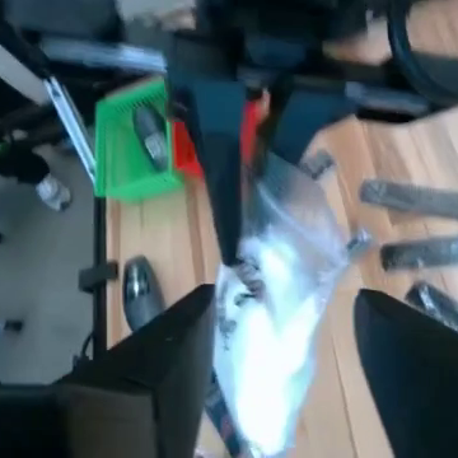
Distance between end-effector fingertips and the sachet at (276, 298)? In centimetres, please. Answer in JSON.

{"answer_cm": 3.7}

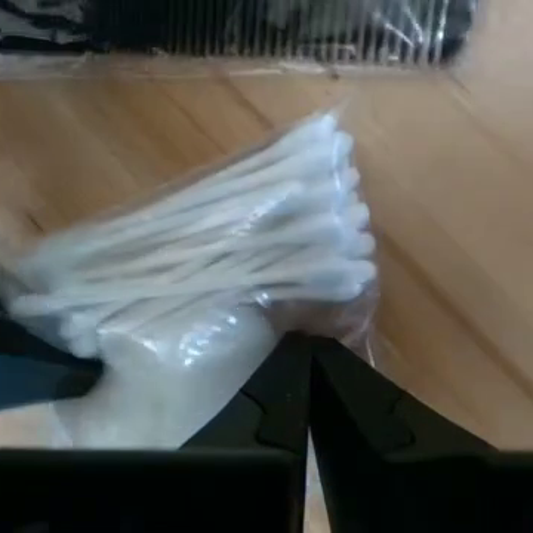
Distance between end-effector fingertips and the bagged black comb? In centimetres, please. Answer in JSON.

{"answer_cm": 7.1}

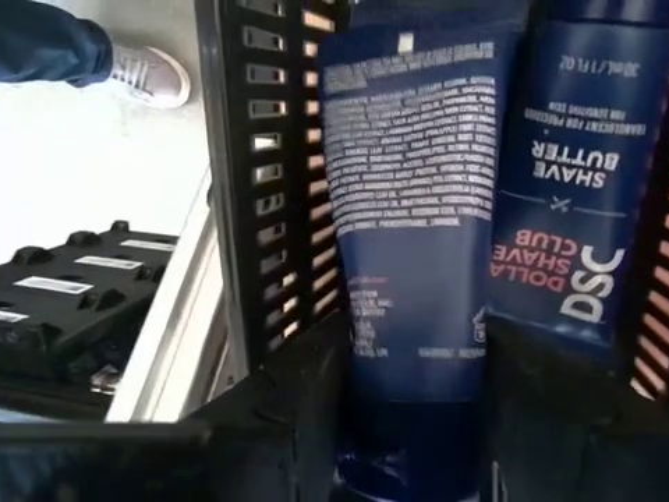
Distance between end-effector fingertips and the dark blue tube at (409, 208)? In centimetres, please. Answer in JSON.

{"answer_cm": 3.6}

